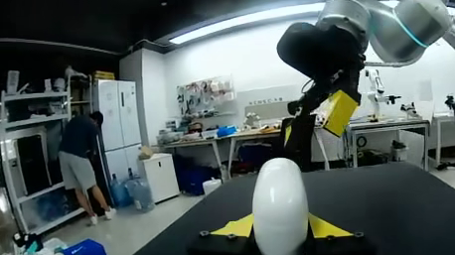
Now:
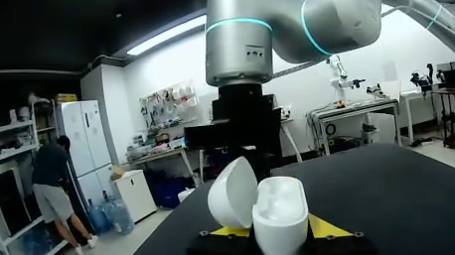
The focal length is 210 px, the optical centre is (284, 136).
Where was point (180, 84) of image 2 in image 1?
[219, 78]
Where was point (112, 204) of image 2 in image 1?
[136, 182]
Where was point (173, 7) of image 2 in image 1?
[219, 2]
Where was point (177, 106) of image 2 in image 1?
[214, 98]
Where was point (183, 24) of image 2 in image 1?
[229, 20]
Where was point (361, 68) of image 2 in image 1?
[398, 85]
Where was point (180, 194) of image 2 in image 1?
[205, 183]
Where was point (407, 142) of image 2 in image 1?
[434, 164]
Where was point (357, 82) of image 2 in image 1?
[392, 98]
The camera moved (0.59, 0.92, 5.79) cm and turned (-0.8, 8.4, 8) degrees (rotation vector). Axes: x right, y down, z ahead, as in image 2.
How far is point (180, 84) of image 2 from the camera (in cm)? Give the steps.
Same point in image 1: (219, 78)
Lens distortion: too large to triangulate
Depth by eye: about 301.4 cm
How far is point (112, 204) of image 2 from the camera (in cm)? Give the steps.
Same point in image 1: (136, 182)
Lens distortion: too large to triangulate
Depth by eye: about 178.2 cm
